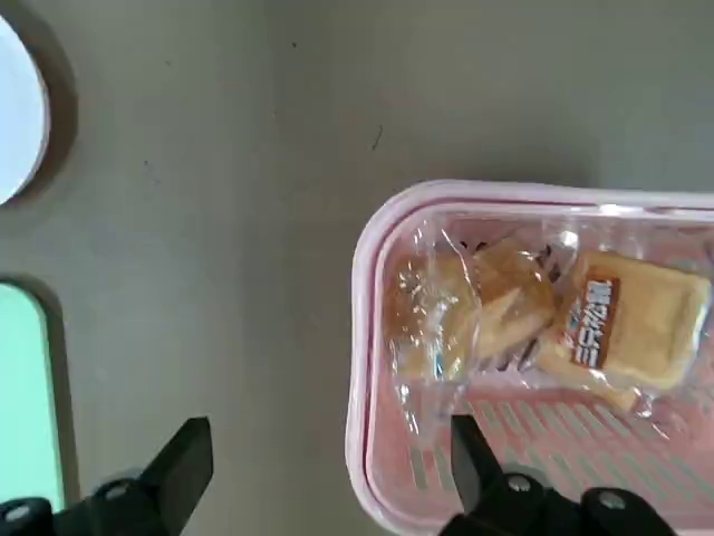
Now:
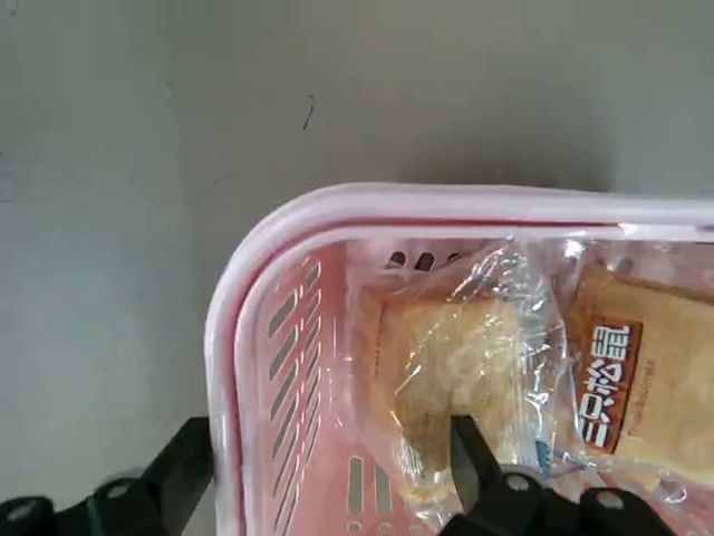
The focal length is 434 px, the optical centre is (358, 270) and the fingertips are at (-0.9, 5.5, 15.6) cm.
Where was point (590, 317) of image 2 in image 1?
[585, 276]
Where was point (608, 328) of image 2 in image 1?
[597, 283]
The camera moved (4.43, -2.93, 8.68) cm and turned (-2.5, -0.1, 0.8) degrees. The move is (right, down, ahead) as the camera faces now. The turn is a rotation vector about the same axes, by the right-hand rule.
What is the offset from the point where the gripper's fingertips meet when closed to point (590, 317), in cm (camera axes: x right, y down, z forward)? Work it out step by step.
In image 1: (585, 276)
Lens distortion: small
With the camera's turn undone = (585, 276) rotated by (2.5, 0.1, -0.8) degrees = (586, 254)
Disparity in y = 254 - 317 = -63 px
Pixels from centre = 254 - 270 = -16 px
Depth = (focal length * move down - pixels from centre * move ahead) / disparity = (434 * (-2.93) - (-16) * 8.68) / (-63) = (-1271.62 - (-138.88)) / (-63) = -1132.74 / (-63) = 18.0 cm
Right of the camera = (x - centre x) * depth / focal length = (590 - 358) * 18.0 / 434 = 9.6 cm
Down from the camera = (y - centre y) * depth / focal length = (317 - 270) * 18.0 / 434 = 1.9 cm
Offset = (right, down, depth) - fingertips = (9.6, 1.9, 18.0) - (-0.9, 5.5, 15.6) = (10.5, -3.6, 2.4) cm
Between the fingers? no
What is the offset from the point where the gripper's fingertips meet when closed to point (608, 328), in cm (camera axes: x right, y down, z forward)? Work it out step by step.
In image 1: (597, 283)
Lens distortion: small
With the camera's turn undone = (597, 283) rotated by (2.5, 0.1, -0.8) degrees = (598, 261)
Disparity in y = 261 - 328 = -67 px
Pixels from centre = 261 - 270 = -9 px
Depth = (focal length * move down - pixels from centre * move ahead) / disparity = (434 * (-2.93) - (-9) * 8.68) / (-67) = (-1271.62 - (-78.12)) / (-67) = -1193.5 / (-67) = 17.8 cm
Right of the camera = (x - centre x) * depth / focal length = (608 - 358) * 17.8 / 434 = 10.3 cm
Down from the camera = (y - centre y) * depth / focal length = (328 - 270) * 17.8 / 434 = 2.4 cm
Offset = (right, down, depth) - fingertips = (10.3, 2.4, 17.8) - (-0.9, 5.5, 15.6) = (11.2, -3.1, 2.2) cm
Between the fingers? no
